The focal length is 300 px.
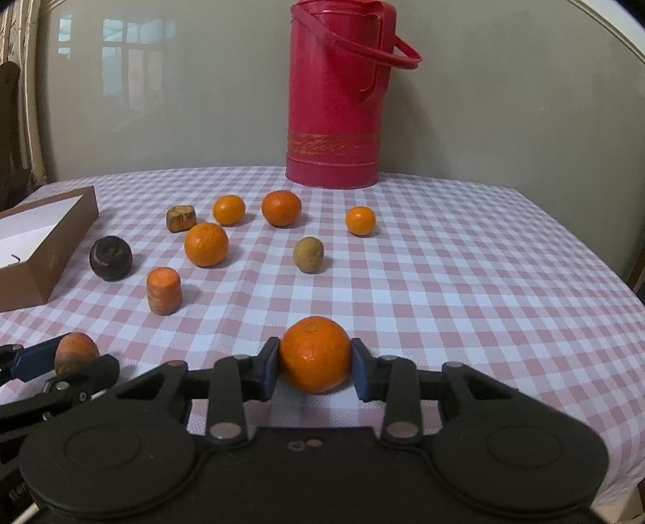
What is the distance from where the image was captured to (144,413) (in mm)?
56

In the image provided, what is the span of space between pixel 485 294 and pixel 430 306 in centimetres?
6.1

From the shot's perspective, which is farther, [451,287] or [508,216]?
[508,216]

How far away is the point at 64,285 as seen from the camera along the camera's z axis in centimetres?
21.0

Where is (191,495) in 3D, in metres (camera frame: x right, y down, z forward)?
(-0.021, 0.037, 0.037)

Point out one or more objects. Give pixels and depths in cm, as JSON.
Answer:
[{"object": "dark round fruit", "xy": [111, 258], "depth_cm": 21.5}, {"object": "open brown box", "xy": [61, 250], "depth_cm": 22.5}, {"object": "brownish chunk", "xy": [180, 219], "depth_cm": 29.2}, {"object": "orange", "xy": [315, 354], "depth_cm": 12.1}, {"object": "counter", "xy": [464, 282], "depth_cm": 23.9}, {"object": "potato", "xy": [308, 255], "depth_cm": 23.1}]

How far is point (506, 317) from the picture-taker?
20.1 centimetres

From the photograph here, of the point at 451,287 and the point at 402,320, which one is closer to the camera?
the point at 402,320

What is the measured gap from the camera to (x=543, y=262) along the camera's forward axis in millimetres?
277

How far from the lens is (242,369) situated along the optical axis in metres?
0.097

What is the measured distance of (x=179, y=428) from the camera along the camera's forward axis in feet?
0.175

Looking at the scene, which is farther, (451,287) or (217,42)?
(217,42)

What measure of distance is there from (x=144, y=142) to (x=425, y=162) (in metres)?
0.591

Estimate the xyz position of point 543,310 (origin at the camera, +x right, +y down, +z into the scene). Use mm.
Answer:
(200, 33, 206)

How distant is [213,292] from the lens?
21.8 centimetres

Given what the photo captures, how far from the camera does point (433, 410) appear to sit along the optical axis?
0.129m

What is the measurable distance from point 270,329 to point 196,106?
1.705 feet

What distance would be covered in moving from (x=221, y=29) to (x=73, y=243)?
18.15 inches
